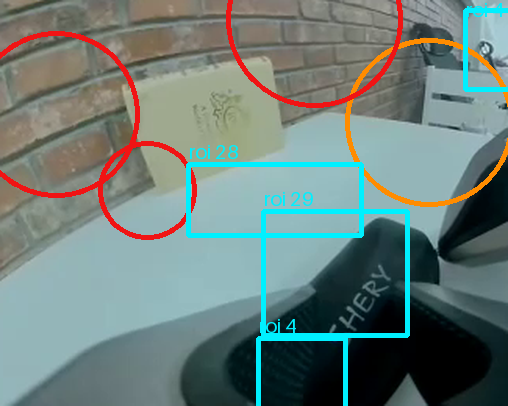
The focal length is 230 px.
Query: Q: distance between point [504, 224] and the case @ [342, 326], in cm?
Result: Approx. 11.8 cm
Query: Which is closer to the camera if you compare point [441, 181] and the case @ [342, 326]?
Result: The case @ [342, 326]
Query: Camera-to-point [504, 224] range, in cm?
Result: Approx. 9.1 cm
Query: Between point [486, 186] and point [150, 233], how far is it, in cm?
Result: Approx. 35.7 cm
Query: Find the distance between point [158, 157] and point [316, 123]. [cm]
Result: Approx. 34.9 cm
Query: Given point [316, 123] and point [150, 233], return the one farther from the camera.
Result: Point [316, 123]
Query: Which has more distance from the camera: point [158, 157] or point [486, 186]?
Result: Point [158, 157]
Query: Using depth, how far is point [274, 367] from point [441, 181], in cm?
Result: Approx. 30.1 cm
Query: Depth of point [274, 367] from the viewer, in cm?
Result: Approx. 7.8 cm
